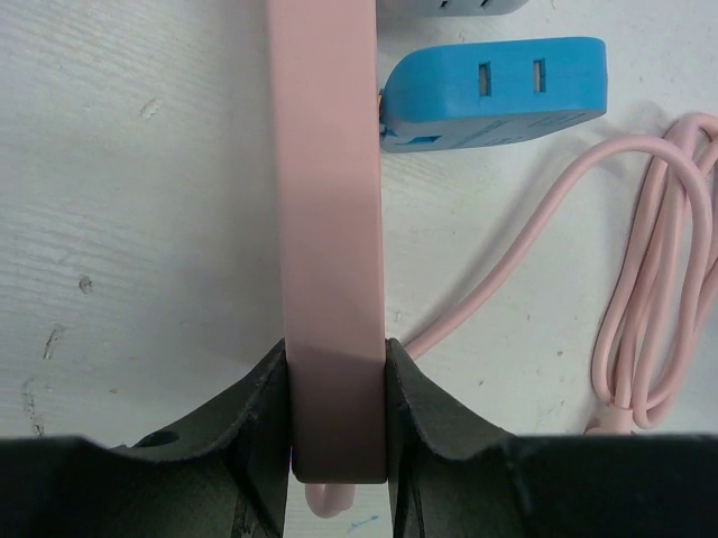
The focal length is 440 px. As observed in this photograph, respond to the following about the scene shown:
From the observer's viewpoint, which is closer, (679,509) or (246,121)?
(679,509)

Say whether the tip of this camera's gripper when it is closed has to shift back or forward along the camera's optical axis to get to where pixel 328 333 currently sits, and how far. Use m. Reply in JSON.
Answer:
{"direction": "back", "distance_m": 0.035}

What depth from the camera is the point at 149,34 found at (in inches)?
5.33

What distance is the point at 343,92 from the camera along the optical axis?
0.348 ft

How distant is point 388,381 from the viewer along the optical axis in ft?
0.384

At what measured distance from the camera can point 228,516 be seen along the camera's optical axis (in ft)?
0.228

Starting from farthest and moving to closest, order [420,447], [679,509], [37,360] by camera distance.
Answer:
1. [37,360]
2. [420,447]
3. [679,509]

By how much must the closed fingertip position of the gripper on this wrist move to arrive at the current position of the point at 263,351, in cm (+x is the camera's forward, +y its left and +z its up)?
(2.3, 3.2, -0.6)

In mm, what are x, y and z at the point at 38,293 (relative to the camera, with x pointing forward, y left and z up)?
(140, 106, -7)

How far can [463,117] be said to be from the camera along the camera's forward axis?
0.097 m

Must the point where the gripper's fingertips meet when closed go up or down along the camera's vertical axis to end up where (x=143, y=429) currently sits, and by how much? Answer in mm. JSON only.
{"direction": "down", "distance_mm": 34}

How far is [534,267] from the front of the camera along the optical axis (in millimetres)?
212

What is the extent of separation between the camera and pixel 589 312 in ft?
0.764

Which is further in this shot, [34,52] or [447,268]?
[447,268]

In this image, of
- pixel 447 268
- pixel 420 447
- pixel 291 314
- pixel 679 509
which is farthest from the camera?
pixel 447 268

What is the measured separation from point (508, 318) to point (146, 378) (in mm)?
160

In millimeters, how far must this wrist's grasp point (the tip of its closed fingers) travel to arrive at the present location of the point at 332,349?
34

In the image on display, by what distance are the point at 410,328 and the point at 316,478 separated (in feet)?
0.287

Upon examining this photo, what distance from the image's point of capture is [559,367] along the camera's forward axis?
233 mm

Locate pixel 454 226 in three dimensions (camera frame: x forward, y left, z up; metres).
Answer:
(0.191, -0.039, 0.020)

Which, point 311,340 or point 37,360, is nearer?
point 311,340

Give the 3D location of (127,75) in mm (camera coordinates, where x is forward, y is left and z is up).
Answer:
(136, 75, 62)

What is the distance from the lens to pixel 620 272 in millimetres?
235

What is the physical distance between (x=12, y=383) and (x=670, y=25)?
314 mm

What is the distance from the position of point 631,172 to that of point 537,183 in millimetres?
60

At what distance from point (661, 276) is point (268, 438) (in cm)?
23.2

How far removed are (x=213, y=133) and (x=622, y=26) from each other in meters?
0.190
